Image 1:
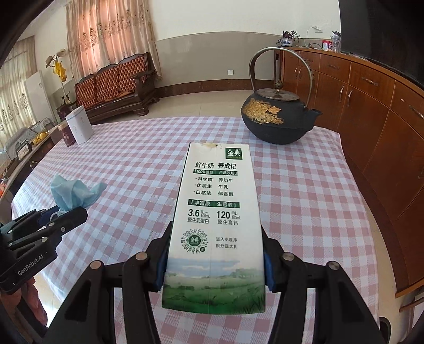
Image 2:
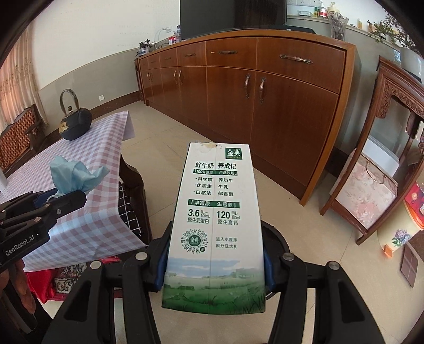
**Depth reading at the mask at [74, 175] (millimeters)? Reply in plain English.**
From the viewpoint of this photo, the mask at [74, 175] is 110 mm away.

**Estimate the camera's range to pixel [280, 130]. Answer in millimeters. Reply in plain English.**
In camera coordinates, pixel [280, 130] has a depth of 666 mm.

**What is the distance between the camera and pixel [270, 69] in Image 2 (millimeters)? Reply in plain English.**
The distance between the camera and pixel [270, 69] in Image 2 comes out to 532 mm.

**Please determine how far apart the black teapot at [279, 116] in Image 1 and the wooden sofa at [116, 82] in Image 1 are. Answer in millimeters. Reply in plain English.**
The black teapot at [279, 116] in Image 1 and the wooden sofa at [116, 82] in Image 1 are 2630 mm apart.

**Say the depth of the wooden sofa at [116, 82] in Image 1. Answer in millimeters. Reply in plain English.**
Relative to the camera, the wooden sofa at [116, 82] in Image 1 sits at a depth of 1789 mm.

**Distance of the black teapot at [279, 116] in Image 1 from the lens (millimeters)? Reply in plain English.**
As far as I can tell, the black teapot at [279, 116] in Image 1 is 242 mm from the camera.

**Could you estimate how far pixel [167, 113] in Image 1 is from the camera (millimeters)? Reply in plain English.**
Relative to the camera, pixel [167, 113] in Image 1 sits at a depth of 1669 mm.

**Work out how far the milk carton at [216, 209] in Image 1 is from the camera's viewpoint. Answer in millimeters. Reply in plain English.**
The estimated depth of the milk carton at [216, 209] in Image 1 from the camera is 99 mm.

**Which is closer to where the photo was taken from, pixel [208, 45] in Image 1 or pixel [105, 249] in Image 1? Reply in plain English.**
Weighing pixel [208, 45] in Image 1 against pixel [105, 249] in Image 1 for camera distance, the nearer is pixel [105, 249] in Image 1.

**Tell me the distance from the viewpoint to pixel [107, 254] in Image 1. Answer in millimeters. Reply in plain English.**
Pixel [107, 254] in Image 1 has a depth from the camera of 168 mm.

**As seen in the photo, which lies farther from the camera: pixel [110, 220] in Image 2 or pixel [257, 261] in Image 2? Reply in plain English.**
Between pixel [257, 261] in Image 2 and pixel [110, 220] in Image 2, the one that lies farther from the camera is pixel [110, 220] in Image 2.

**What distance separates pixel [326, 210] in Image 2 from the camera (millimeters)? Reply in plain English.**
Pixel [326, 210] in Image 2 appears at a camera distance of 706 mm.

